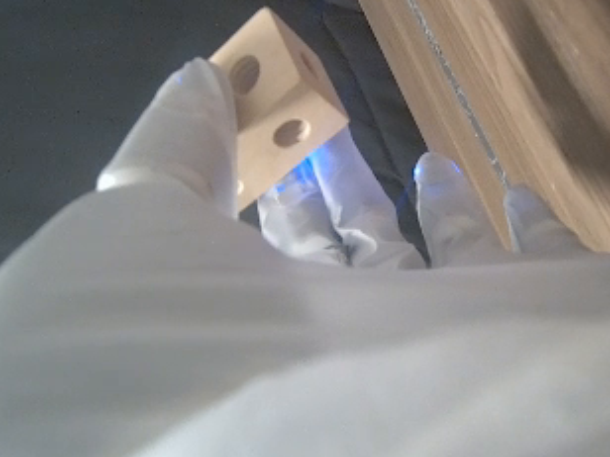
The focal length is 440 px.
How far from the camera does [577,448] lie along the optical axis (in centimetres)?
4.2

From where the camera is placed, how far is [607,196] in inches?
6.40

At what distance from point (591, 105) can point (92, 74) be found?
811 mm

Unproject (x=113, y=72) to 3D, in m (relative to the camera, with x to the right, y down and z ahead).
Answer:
(-0.303, -0.236, 0.783)

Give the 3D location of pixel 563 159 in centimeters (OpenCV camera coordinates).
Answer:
(12.1, -3.0, 18.8)

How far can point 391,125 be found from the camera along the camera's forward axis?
1.991ft

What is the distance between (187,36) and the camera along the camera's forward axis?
752mm

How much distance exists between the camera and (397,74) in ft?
1.901

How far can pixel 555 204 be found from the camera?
8.59 inches

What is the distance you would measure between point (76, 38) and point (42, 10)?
0.102 m

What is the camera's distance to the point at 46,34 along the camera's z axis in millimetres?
850

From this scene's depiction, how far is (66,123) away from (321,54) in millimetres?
432

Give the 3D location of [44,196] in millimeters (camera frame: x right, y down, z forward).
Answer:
(-397, -46, 771)

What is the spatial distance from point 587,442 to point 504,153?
0.259 m

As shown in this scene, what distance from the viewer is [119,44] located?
0.792 metres

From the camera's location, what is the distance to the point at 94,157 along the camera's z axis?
75.6 cm
